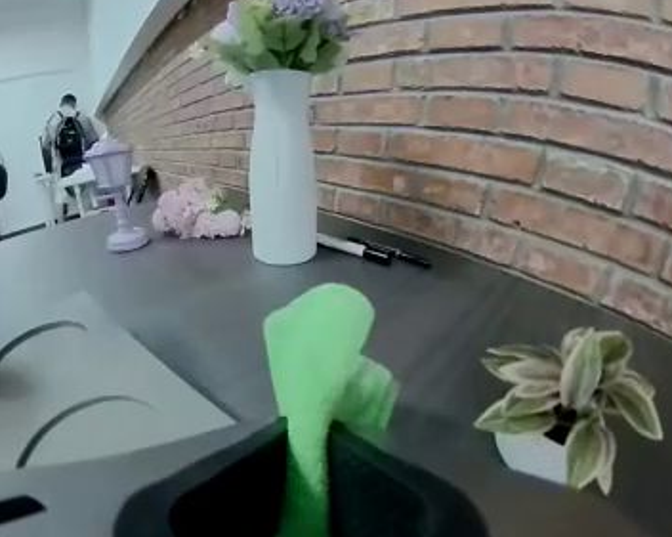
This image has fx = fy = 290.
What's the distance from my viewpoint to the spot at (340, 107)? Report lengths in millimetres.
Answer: 517mm.
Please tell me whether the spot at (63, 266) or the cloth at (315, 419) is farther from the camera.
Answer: The spot at (63, 266).
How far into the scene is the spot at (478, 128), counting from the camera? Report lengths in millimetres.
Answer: 367mm.
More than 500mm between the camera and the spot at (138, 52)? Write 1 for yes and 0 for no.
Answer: 1
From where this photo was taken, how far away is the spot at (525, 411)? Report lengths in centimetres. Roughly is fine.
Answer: 11cm.
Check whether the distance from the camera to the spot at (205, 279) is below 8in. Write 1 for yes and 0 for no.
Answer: 0
